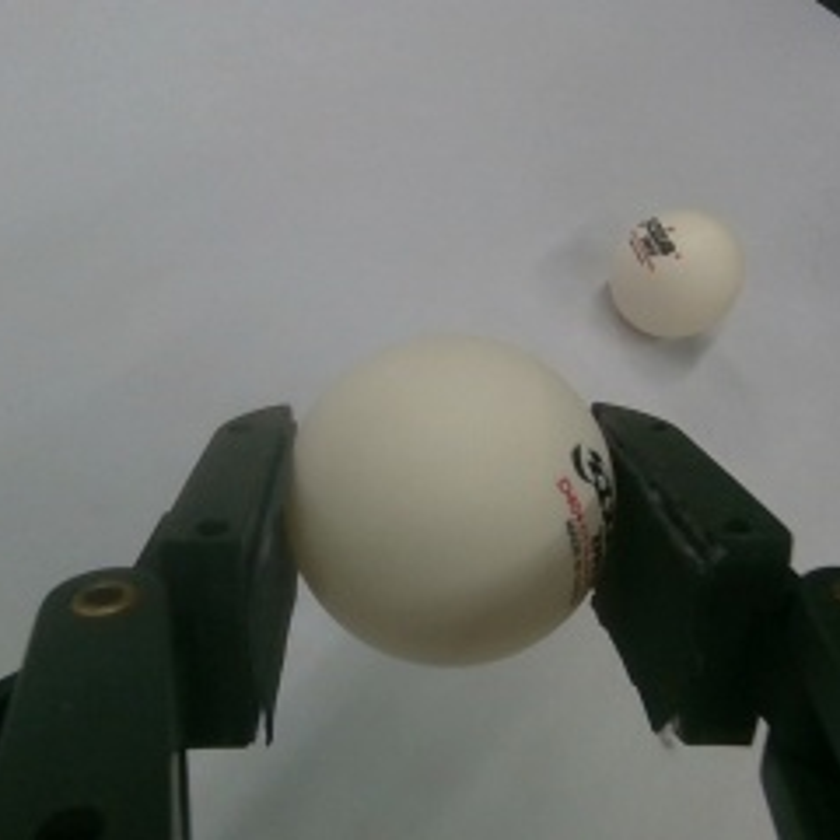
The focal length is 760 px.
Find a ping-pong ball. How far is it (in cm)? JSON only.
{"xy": [680, 264], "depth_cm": 22.3}
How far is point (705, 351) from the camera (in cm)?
25.6
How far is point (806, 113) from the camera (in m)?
0.360
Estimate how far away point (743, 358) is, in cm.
26.0
